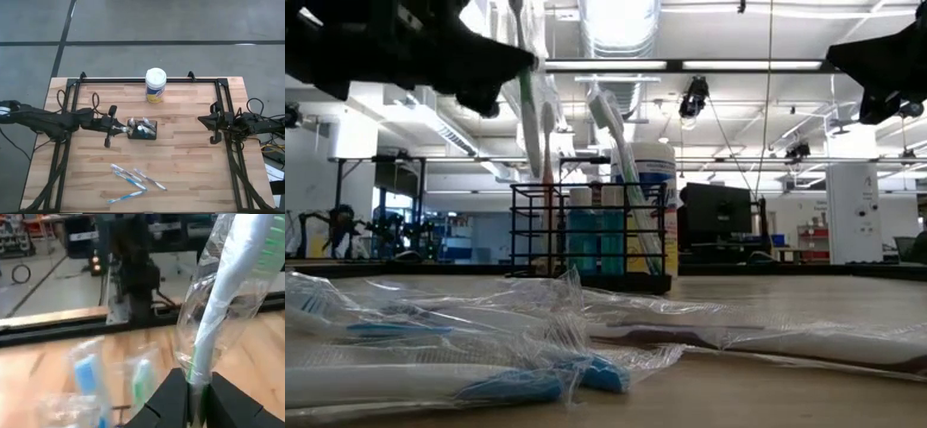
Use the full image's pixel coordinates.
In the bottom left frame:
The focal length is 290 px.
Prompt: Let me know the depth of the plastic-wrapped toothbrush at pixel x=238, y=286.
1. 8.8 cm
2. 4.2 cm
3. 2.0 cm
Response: 1.

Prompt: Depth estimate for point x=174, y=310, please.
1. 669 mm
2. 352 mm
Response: 1.

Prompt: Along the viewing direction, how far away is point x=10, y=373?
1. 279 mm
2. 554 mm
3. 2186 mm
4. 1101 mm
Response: 2.

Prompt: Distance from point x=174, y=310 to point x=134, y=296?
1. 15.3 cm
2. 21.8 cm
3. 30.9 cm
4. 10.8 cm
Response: 4.

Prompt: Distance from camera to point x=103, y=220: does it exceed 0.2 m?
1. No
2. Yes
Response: 2.

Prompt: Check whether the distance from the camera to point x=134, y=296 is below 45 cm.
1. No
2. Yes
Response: 1.

